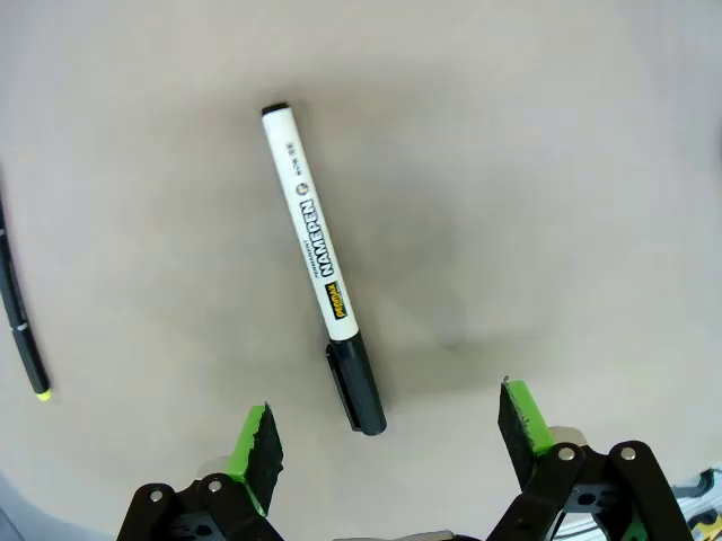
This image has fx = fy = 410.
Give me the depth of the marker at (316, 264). approx. 147 millimeters
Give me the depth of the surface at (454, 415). approx. 179 millimeters
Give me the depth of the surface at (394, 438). approx. 185 millimeters
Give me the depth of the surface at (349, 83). approx. 131 millimeters
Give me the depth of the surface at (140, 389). approx. 180 millimeters
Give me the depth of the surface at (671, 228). approx. 144 millimeters
